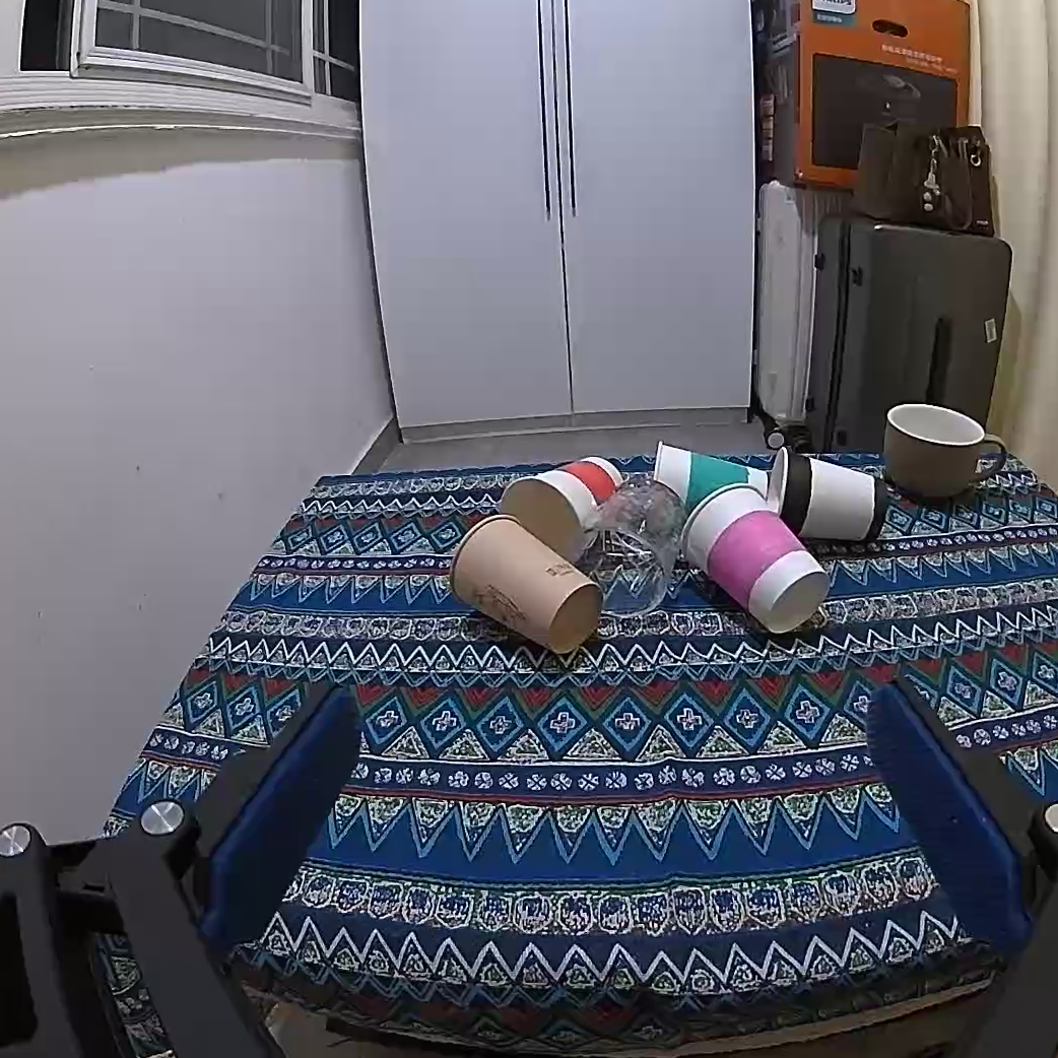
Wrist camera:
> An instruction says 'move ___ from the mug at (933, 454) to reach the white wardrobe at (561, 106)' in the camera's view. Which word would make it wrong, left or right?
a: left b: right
b
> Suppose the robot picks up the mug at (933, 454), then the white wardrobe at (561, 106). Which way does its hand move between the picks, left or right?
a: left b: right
a
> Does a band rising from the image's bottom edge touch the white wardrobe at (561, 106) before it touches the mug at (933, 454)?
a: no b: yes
a
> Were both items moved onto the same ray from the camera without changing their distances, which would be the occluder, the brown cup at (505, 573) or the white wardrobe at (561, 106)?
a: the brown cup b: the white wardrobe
a
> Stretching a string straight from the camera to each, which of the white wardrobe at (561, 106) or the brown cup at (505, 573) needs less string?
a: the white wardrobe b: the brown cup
b
